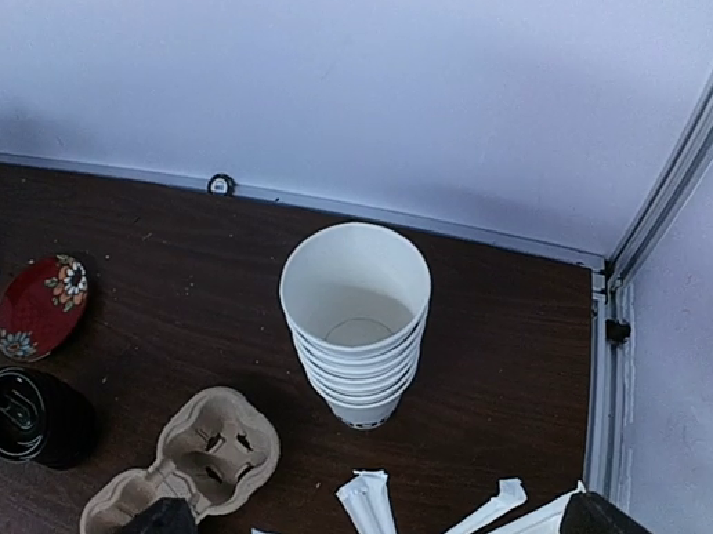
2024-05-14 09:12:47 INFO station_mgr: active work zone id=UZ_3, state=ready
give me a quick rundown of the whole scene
A dark wood-look tabletop is enclosed by pale walls with metal framing. A stack of white cups stands near the middle, with a brown pulp carrier, a dark can-like item and a red floral dish to the left. Some white paper-like strips lie along the bottom, near the dark gripper tips.
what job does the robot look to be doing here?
Unclear, maybe handling or sorting disposable cup items
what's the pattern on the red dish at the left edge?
Flowers
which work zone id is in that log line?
The active work zone id is UZ_3.
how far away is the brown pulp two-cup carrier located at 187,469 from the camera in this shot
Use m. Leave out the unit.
0.382
